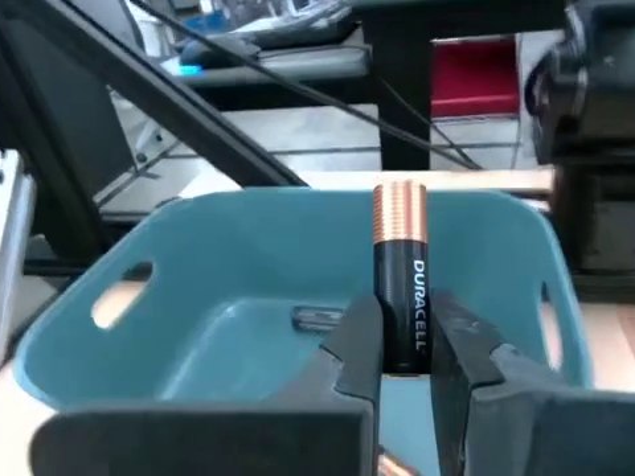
distance from camera to the battery at column 401, row 280 in cm? Roughly is fine.
10 cm
I need to know which is nearer the camera, pixel column 267, row 110 or pixel column 56, row 224.
pixel column 56, row 224
How far from pixel column 17, row 126 is the battery at column 401, row 280 in cm? Roughly is fine.
28 cm
I need to know: is pixel column 17, row 126 over 40 cm from the camera? True or false?
false
how about pixel column 328, row 143, is it farther than 170 cm from the camera
True or false?
true
